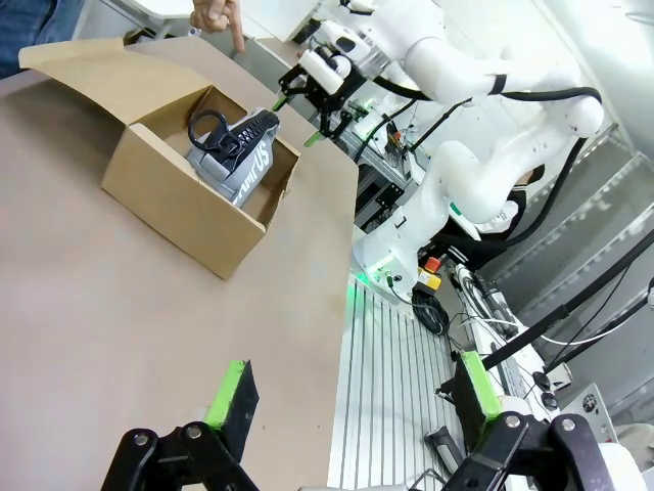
[request] Range to the point at (124, 21)?
A: 790 mm
B: 1458 mm
C: 428 mm
D: 232 mm
[reply] B: 1458 mm
[request] Which is at a greater distance from the camera, the point at (327, 249) or the point at (22, 253)?
A: the point at (327, 249)
B: the point at (22, 253)
[reply] A: the point at (327, 249)
[request] Need the farther of the point at (49, 356) and the point at (249, 28) from the camera.
A: the point at (249, 28)
B: the point at (49, 356)
[reply] A: the point at (249, 28)
[request] Depth of the point at (596, 309) from the viewer?
A: 348 mm
B: 1277 mm
C: 667 mm
D: 2445 mm
[reply] D: 2445 mm
[request] Checking: how far is the point at (169, 94) from my camera right now?
A: 212 mm
B: 407 mm
C: 110 mm
[reply] B: 407 mm
